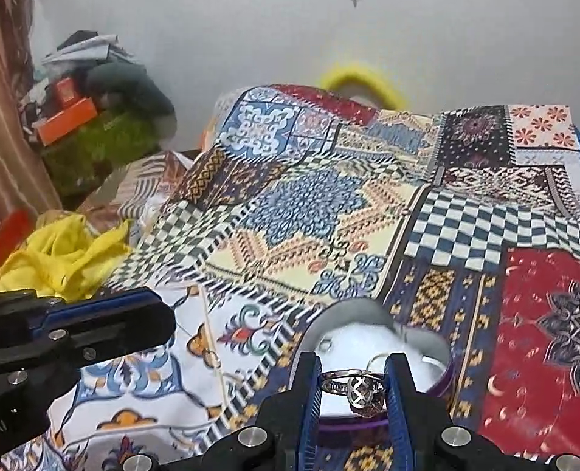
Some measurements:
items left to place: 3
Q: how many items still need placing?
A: 3 items
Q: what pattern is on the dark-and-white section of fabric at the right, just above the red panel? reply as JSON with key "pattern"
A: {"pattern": "checkered"}
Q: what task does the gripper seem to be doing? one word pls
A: pick-and-place
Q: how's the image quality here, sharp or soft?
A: a bit soft and grainy
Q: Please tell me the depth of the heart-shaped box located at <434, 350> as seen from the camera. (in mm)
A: 198 mm
